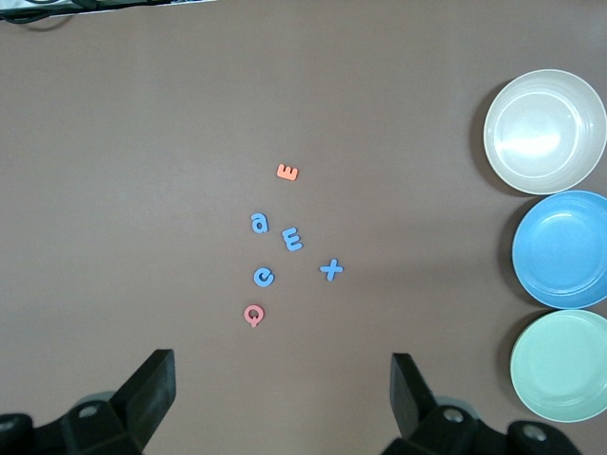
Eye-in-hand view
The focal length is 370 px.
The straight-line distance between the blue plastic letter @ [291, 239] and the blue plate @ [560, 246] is 45.7 centimeters.
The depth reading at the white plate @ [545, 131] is 60.4 centimeters.
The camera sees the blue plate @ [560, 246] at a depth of 62.0 centimeters.
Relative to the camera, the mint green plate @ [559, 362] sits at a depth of 63.2 centimeters.
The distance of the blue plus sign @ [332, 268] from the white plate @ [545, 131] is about 42.2 centimeters.
